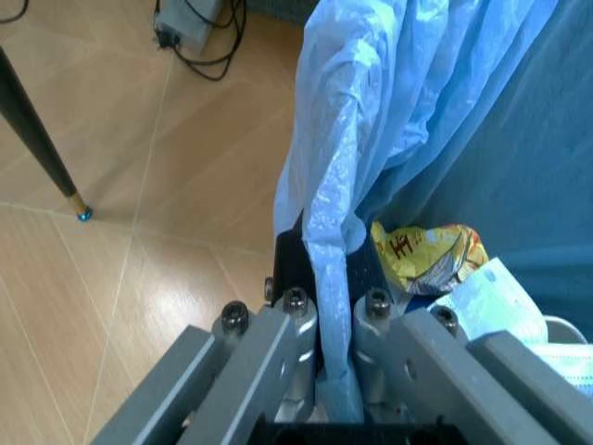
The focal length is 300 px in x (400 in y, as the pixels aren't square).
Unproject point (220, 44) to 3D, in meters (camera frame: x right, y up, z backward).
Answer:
(-0.238, 0.428, -0.954)

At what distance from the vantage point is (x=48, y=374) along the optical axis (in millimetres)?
677

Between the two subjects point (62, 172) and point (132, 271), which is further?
point (132, 271)

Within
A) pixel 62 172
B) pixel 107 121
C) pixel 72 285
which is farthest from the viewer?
pixel 107 121

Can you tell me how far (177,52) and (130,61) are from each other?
138 millimetres

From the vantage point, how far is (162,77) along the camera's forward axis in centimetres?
89.6

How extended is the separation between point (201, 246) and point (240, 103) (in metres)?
0.35

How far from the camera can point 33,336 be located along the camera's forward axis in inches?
27.15

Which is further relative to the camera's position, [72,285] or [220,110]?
[220,110]

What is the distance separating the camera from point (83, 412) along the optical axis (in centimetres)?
67.2

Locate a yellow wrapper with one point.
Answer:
(428, 257)

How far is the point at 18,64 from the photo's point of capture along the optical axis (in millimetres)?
832

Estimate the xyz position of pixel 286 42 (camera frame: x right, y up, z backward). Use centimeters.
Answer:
(-3.0, 45.2, -99.9)

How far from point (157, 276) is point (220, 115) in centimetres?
38.9

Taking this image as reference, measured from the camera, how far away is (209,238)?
2.659 ft

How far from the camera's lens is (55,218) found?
75.7cm

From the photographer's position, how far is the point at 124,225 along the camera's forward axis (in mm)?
781

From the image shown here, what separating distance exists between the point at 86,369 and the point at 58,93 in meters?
0.57
